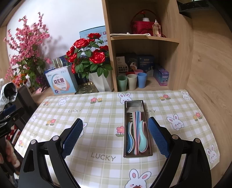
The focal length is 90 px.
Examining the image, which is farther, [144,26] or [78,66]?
[144,26]

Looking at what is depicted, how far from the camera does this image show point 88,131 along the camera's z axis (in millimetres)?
375

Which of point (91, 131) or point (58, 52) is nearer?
point (91, 131)

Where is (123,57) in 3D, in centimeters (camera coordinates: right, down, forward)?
(7.3, -30.0, 64.7)

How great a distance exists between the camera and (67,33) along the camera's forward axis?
65.6cm

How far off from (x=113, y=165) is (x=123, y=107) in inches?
12.15

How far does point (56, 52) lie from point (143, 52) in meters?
0.945

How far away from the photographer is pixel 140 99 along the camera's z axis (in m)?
0.517

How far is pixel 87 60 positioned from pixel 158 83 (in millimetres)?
575

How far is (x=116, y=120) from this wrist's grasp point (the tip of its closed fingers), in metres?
0.294

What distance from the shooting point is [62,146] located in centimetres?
6.3

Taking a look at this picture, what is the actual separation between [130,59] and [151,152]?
25.06 inches

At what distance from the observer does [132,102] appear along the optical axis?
457mm

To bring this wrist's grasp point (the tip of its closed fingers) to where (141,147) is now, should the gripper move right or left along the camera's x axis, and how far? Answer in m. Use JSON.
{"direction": "right", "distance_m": 0.093}

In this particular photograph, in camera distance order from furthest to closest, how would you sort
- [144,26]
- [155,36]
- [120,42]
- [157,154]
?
[120,42] → [144,26] → [155,36] → [157,154]

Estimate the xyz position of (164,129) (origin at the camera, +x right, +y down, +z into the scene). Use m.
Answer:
(0.054, 0.036, 0.082)

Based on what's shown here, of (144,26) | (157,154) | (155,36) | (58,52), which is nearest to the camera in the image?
(157,154)

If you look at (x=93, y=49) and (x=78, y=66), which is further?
(x=93, y=49)

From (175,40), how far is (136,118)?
501 mm

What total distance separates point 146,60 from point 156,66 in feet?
0.369

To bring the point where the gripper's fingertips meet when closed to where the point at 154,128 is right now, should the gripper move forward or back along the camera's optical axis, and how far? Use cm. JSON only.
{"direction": "back", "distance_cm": 3.6}

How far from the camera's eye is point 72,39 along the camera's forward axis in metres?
0.701

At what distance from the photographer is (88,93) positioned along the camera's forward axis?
24.68 inches

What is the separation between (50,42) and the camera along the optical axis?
69.3cm

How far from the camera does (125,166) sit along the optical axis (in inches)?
9.23

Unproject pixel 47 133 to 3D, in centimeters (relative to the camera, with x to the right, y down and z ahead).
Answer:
(-37.0, 21.0, 36.1)

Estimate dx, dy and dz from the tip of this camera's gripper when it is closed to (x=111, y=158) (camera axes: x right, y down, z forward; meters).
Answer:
(-0.011, 0.190, 0.137)
